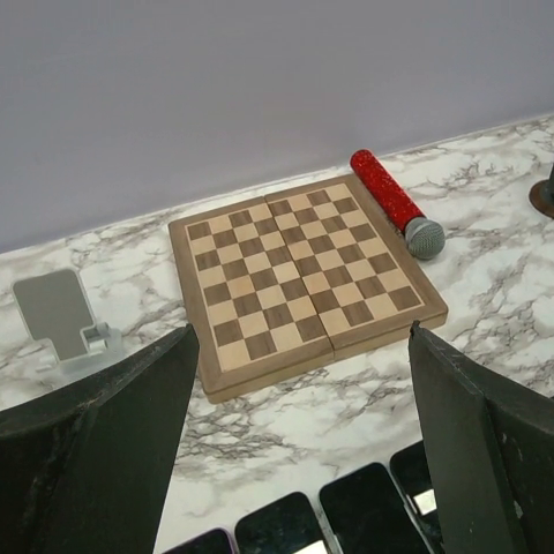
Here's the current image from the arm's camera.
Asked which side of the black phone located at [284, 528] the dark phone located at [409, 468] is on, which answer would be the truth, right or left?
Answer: right
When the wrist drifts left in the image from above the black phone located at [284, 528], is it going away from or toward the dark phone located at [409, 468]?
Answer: away from
